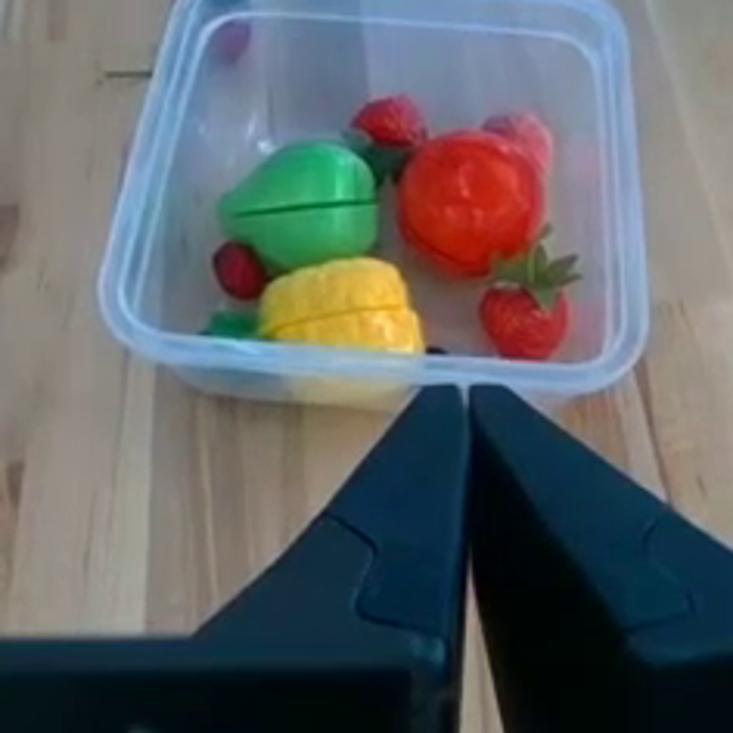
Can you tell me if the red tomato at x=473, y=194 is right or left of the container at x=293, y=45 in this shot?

right

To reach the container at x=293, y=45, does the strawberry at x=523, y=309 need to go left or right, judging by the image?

left

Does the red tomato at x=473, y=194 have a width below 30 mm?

no

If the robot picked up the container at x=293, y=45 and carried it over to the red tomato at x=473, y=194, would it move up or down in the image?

down

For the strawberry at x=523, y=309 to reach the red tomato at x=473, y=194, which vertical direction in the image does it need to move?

up

